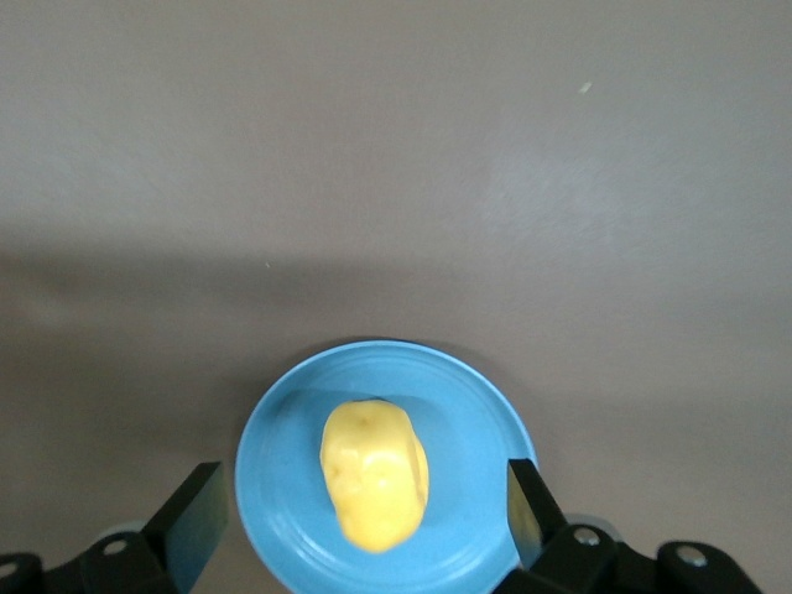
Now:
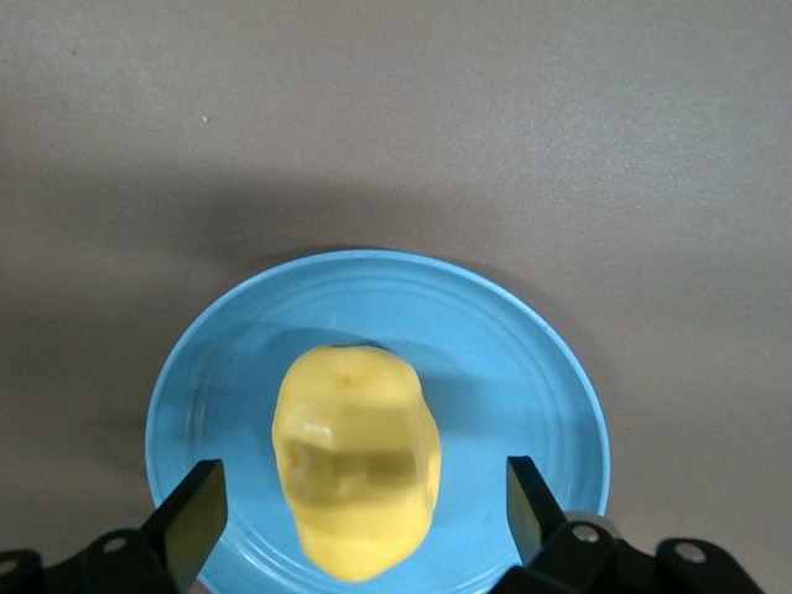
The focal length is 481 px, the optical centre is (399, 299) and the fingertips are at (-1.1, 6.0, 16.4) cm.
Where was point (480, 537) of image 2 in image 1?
[461, 530]
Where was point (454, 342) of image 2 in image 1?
[432, 394]
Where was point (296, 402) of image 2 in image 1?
[334, 436]
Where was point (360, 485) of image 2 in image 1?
[377, 486]
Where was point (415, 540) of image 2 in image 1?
[413, 523]
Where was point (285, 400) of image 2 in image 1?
[327, 435]
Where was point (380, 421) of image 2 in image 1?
[387, 446]
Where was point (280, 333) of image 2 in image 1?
[320, 395]
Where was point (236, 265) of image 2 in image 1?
[291, 353]
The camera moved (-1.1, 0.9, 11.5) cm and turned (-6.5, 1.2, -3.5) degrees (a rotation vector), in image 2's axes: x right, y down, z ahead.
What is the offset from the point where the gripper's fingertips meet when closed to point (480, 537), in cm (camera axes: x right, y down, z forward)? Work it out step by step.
Same point in image 1: (461, 530)
Lens distortion: small
With the camera's turn undone = (461, 530) rotated by (6.5, -1.2, 3.5) degrees = (436, 469)
Parallax in y = 469 - 537 = -68 px
Pixels from centre = 469 - 299 = 170 px
Depth = (focal length * move down - pixels from centre * move ahead) / parallax = (481 * 0.9 - 170 * 11.5) / (-68) = (432.9 - 1955) / (-68) = -1522.1 / (-68) = 22.4 cm
Right of the camera ~ 3.9 cm
Down from the camera ~ 11.2 cm
Offset = (right, down, depth) - fingertips = (3.9, 11.2, 22.4) - (-1.1, 6.0, 16.4) = (5.0, 5.2, 6.0) cm
Between the fingers? no
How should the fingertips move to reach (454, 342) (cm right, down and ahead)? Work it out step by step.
Same point in image 1: (432, 394)
Lens distortion: small
With the camera's turn undone = (432, 394) rotated by (6.5, -1.2, 3.5) degrees = (417, 340)
Parallax in x = 417 - 454 = -37 px
Pixels from centre = 417 - 399 = 18 px
Depth = (focal length * move right - pixels from centre * move ahead) / parallax = (481 * (-1.1) - 18 * 11.5) / (-37) = (-529.1 - 207) / (-37) = -736.1 / (-37) = 19.9 cm
Right of the camera = (x - centre x) * depth / focal length = (454 - 399) * 19.9 / 481 = 2.3 cm
Down from the camera = (y - centre y) * depth / focal length = (342 - 299) * 19.9 / 481 = 1.8 cm
Offset = (right, down, depth) - fingertips = (2.3, 1.8, 19.9) - (-1.1, 6.0, 16.4) = (3.4, -4.2, 3.5) cm
Between the fingers? no
